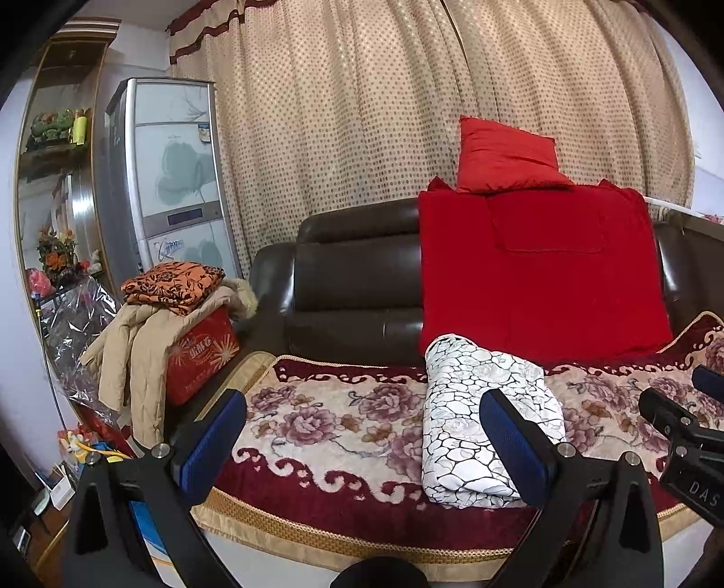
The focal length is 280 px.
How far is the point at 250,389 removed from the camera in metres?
0.716

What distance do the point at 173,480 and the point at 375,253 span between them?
0.828 meters

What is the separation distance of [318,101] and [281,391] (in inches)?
42.10

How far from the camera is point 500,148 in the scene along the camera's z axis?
749 millimetres

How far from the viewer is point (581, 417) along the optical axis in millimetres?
373

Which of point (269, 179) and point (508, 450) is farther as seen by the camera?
point (269, 179)

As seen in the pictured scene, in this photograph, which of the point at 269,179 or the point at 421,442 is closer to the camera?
the point at 421,442

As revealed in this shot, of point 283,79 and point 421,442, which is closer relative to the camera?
point 421,442

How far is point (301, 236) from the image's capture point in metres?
0.975

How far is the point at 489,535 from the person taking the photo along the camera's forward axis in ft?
0.867

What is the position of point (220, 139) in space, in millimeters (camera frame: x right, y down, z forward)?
(-649, -796, 987)

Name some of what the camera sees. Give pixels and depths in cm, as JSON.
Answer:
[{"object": "beige coat", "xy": [150, 344], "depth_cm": 48.0}, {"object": "red blanket", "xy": [539, 271], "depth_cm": 66.3}, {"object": "red cushion", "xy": [507, 158], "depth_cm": 73.2}, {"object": "fridge", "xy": [172, 181], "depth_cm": 82.6}, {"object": "floral sofa cover", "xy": [335, 421], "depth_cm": 55.6}, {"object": "red box", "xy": [199, 358], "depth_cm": 63.7}]

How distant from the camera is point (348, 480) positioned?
1.320ft

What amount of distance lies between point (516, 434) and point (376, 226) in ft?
2.787

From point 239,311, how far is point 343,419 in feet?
1.734

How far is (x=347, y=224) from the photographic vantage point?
2.956 feet

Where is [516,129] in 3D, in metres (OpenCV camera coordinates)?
(0.590, -0.693, 0.769)

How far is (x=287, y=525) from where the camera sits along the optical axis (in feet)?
1.157
